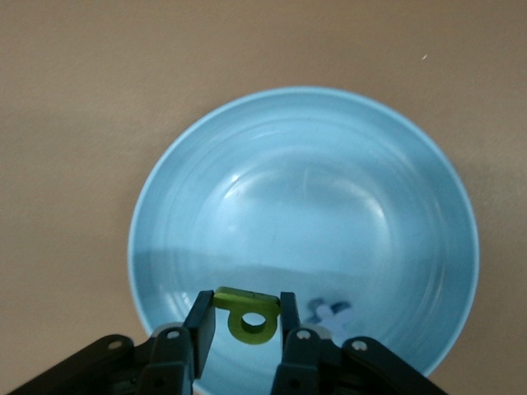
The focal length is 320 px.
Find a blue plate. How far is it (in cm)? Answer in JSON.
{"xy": [310, 192], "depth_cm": 19.7}
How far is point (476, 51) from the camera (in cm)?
18.6
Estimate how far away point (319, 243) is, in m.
0.201
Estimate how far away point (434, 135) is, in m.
0.193
